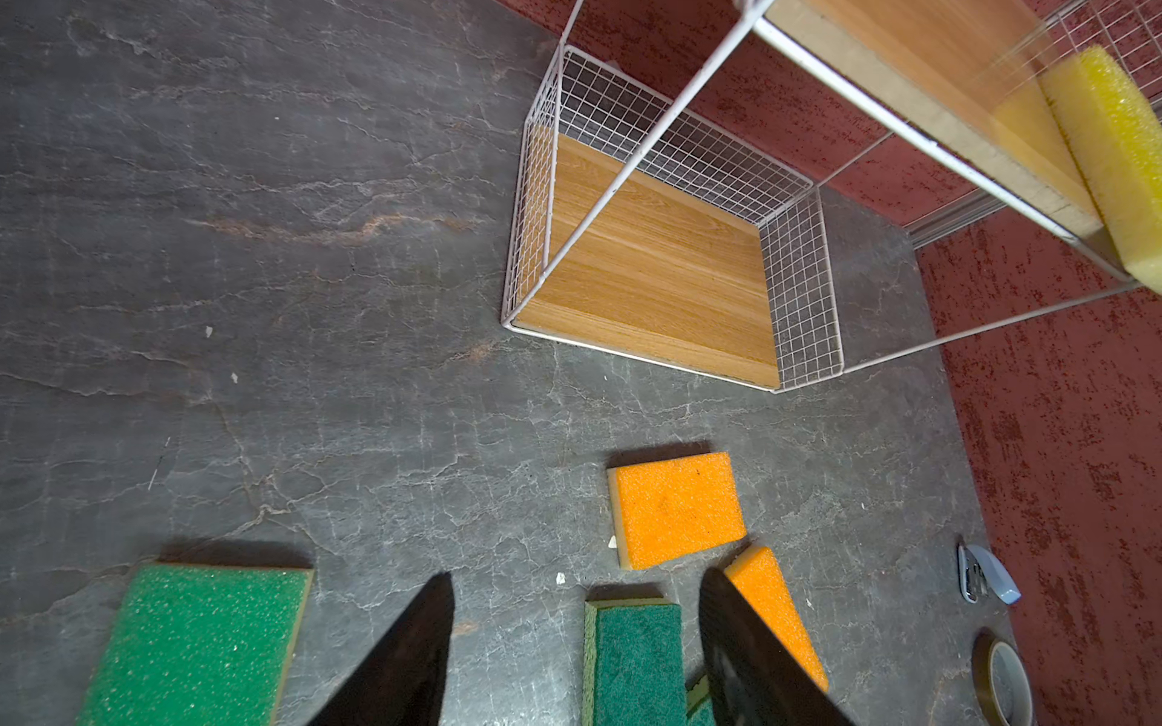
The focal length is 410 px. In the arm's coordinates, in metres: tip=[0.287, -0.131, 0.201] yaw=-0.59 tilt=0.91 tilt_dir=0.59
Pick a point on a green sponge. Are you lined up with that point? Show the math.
Green sponge: pixel (195, 661)
Spot straight below the gripper: (436, 549)
Gap right in the image ~ -0.103 m
Gap up in the image ~ -0.040 m
Image right, in the arm's axes = (cos(yaw), sin(yaw)) = (cos(-0.59), sin(-0.59)) = (0.831, -0.556)
Image up, in the arm's axes = (-sin(yaw), cos(yaw)) = (0.556, 0.831)
Move = gap right * image right + gap up * image up = -0.103 * (0.831, -0.556) + (-0.040) * (0.556, 0.831) = (-0.108, 0.024) m
Goal = tip + move = (0.287, -0.131) + (-0.108, 0.024) = (0.179, -0.107) m
Length of the move = sqrt((-0.108)**2 + 0.024**2) = 0.111 m
Lined up (within 0.02 m)? 0.111 >= 0.02, so no
